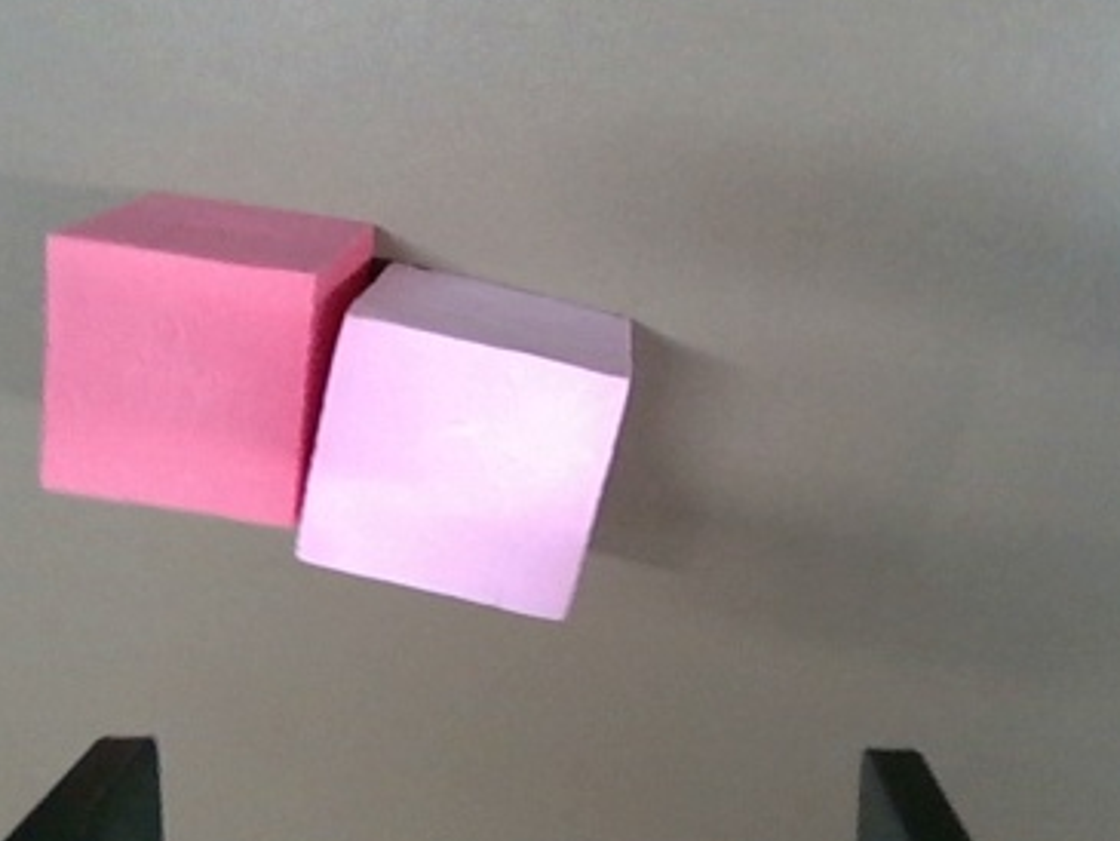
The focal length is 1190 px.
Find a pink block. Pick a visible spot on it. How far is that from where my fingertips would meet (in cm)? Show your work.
Where the fingertips would meet: pixel (511, 809), depth ≈ 16.4 cm
Pink block: pixel (191, 308), depth ≈ 25.7 cm
Forward = object depth − fingertip depth = 25.7 − 16.4 = 9.3 cm
Right of the fingertips ≈ -7.5 cm
Down from the fingertips ≈ -7.3 cm
Distance = √(forward² + right² + down²) = √(9.3² + (-7.5)² + (-7.3)²) = 14.0 cm
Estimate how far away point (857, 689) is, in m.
0.337
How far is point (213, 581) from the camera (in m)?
0.339
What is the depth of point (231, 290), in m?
0.255
